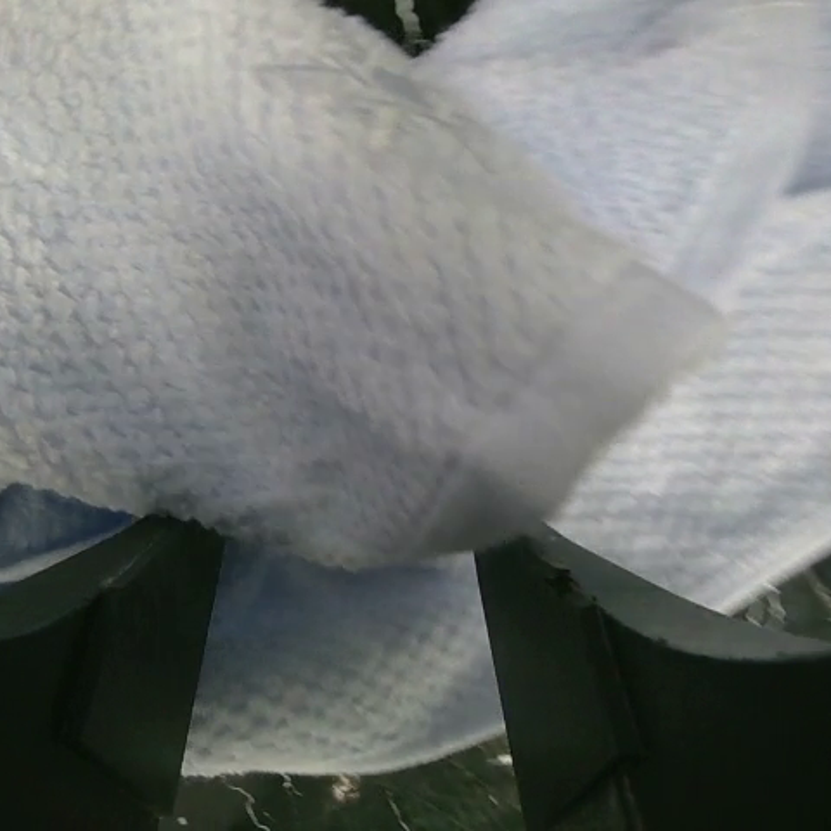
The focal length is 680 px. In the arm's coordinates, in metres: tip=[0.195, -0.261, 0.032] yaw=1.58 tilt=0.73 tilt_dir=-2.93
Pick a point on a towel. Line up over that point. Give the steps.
Towel: pixel (340, 670)
Spot straight below the gripper: (347, 509)
Offset right in the image ≈ 0.003 m
Offset up in the image ≈ -0.028 m
Image right, in the arm's axes = (cos(yaw), sin(yaw)) = (cos(1.58), sin(1.58)) = (-0.009, 1.000)
Image up, in the arm's axes = (-sin(yaw), cos(yaw)) = (-1.000, -0.009)
Move = offset right × image right + offset up × image up = 0.003 × (-0.009, 1.000) + (-0.028) × (-1.000, -0.009) = (0.028, 0.003) m
Goal = tip + move = (0.195, -0.261) + (0.028, 0.003) = (0.223, -0.258) m
Distance to move = √(0.028² + 0.003²) = 0.028 m
Lined up already (within 0.02 m)? 0.028 ≥ 0.02, so no
